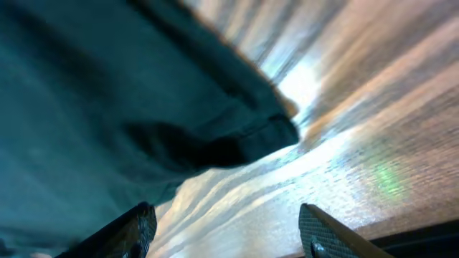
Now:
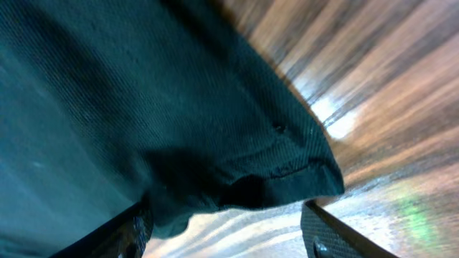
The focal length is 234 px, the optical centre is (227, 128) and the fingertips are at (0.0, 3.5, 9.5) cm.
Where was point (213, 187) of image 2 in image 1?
[189, 152]
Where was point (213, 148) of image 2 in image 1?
[181, 118]
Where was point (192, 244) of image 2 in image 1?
[186, 217]
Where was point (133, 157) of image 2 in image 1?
[117, 132]
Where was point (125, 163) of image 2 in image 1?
[110, 138]
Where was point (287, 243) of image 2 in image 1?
[267, 204]
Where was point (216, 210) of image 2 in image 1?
[194, 171]
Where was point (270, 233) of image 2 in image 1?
[250, 196]
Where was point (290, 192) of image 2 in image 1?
[256, 148]
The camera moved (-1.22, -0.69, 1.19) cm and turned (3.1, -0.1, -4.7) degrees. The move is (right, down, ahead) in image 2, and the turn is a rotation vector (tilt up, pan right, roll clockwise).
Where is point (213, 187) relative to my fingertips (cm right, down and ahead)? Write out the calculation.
In image 1: (189, 152)
Lens distortion: small
Corrected for the turn = (189, 152) rotated by (-3.1, 0.1, 4.7) degrees = (187, 162)
Disparity in x = 187 - 213 = -26 px
Pixels from centre = 187 - 227 = -40 px
Depth = (focal length · move right - pixels from centre · move ahead) / disparity = (234 · (-1.22) - (-40) · 1.19) / (-26) = (-285.48 - (-47.6)) / (-26) = -237.88 / (-26) = 9.1 cm
Right of the camera = (x - centre x) · depth / focal length = (213 - 227) · 9.1 / 234 = -0.5 cm
Down from the camera = (y - centre y) · depth / focal length = (187 - 128) · 9.1 / 234 = 2.3 cm
From the fingertips = (right, down, depth) - fingertips = (-0.5, 2.3, 9.1) - (0.0, 3.5, 9.5) = (-0.5, -1.2, -0.4) cm
If I closed now, would that point be between the fingertips? maybe
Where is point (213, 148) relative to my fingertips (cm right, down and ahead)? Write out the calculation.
In image 1: (181, 118)
Lens distortion: small
Corrected for the turn = (181, 118) rotated by (-3.1, 0.1, 4.7) degrees = (182, 127)
Disparity in x = 182 - 213 = -31 px
Pixels from centre = 182 - 227 = -45 px
Depth = (focal length · move right - pixels from centre · move ahead) / disparity = (234 · (-1.22) - (-45) · 1.19) / (-31) = (-285.48 - (-53.55)) / (-31) = -231.93 / (-31) = 7.5 cm
Right of the camera = (x - centre x) · depth / focal length = (213 - 227) · 7.5 / 234 = -0.4 cm
Down from the camera = (y - centre y) · depth / focal length = (148 - 128) · 7.5 / 234 = 0.6 cm
From the fingertips = (right, down, depth) - fingertips = (-0.4, 0.6, 7.5) - (0.0, 3.5, 9.5) = (-0.4, -2.9, -2.0) cm
If I closed now, would that point be between the fingertips? no
